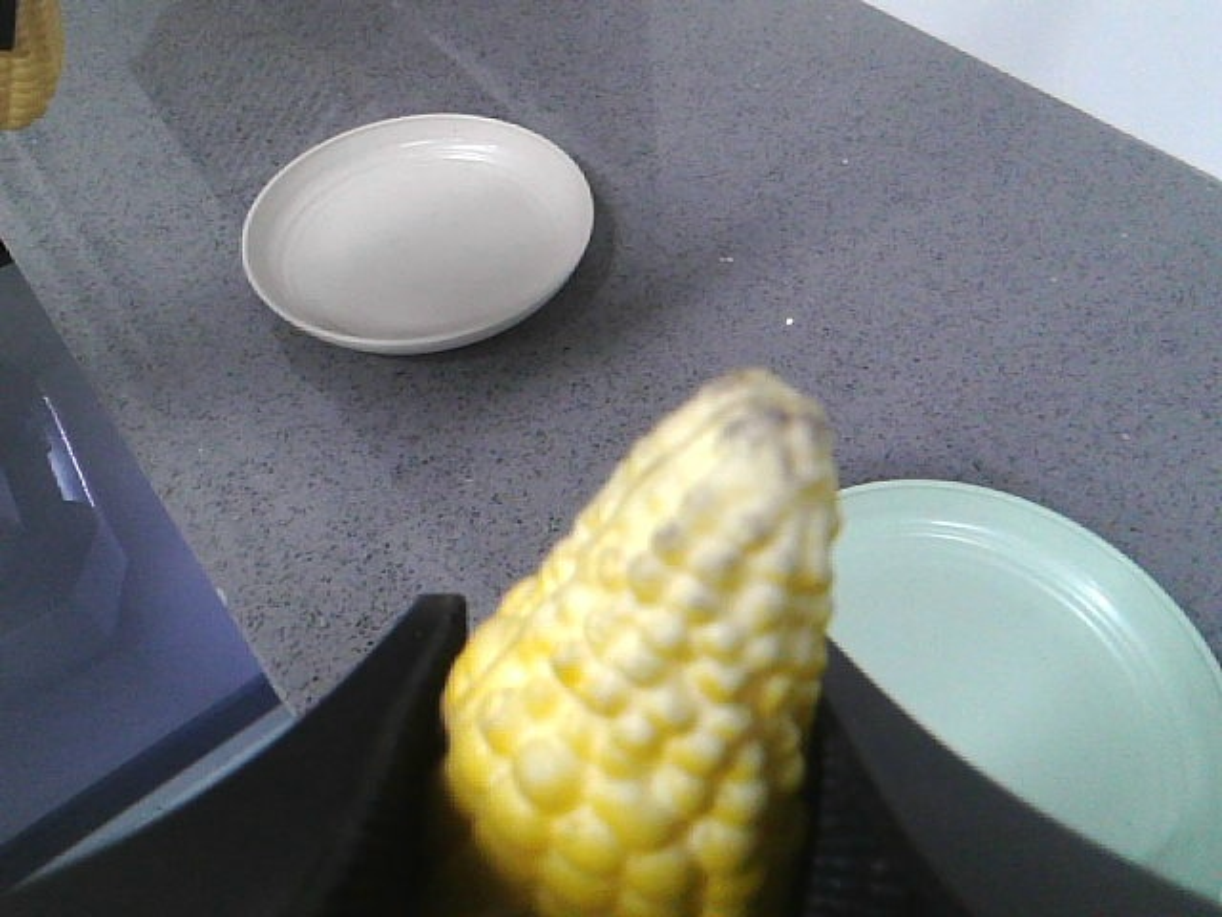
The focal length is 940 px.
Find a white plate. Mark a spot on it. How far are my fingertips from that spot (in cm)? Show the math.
Where the fingertips would meet: pixel (611, 661), depth ≈ 12.0 cm
White plate: pixel (413, 234), depth ≈ 55.7 cm
Ahead = object depth - fingertip depth = 55.7 - 12.0 = 43.7 cm
Right of the fingertips ≈ -11.6 cm
Down from the fingertips ≈ -14.2 cm
Total distance = sqrt(ahead^2 + right^2 + down^2) = sqrt(43.7^2 + (-11.6)^2 + (-14.2)^2) = 47.4 cm
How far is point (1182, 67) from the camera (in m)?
0.560
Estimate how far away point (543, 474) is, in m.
0.452
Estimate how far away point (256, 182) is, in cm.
60.4
